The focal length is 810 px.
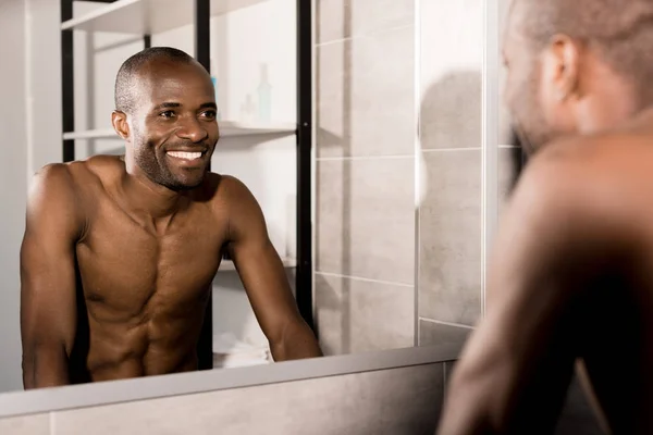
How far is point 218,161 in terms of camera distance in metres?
1.59

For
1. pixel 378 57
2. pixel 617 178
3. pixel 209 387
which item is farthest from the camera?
pixel 378 57

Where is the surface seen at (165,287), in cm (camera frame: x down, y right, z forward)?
(11, -26, 132)

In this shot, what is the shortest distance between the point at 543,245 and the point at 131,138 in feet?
3.06

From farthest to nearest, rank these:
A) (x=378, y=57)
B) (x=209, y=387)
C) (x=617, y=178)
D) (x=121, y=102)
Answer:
(x=378, y=57)
(x=121, y=102)
(x=209, y=387)
(x=617, y=178)

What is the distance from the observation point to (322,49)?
5.66 ft

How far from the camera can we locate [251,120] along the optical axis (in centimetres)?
171

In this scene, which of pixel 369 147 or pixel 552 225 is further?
pixel 369 147

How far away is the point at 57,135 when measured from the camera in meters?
1.37

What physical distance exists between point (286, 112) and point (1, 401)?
3.30 ft

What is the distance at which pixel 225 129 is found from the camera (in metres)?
1.63

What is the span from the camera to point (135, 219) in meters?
1.31

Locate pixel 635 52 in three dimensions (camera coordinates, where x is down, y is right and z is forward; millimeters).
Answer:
(-112, 210, 552)

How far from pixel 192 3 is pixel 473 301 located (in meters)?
0.79

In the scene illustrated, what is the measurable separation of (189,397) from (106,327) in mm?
300

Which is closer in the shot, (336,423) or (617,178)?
(617,178)

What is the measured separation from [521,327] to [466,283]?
2.72 feet

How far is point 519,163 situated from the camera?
4.34ft

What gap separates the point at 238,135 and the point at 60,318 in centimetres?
63

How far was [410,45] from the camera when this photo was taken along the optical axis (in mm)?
1583

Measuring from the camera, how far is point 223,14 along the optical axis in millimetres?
1672

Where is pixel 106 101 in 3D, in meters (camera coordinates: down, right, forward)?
(-0.20, -0.39, 1.43)

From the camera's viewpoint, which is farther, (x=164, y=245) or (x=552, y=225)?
(x=164, y=245)
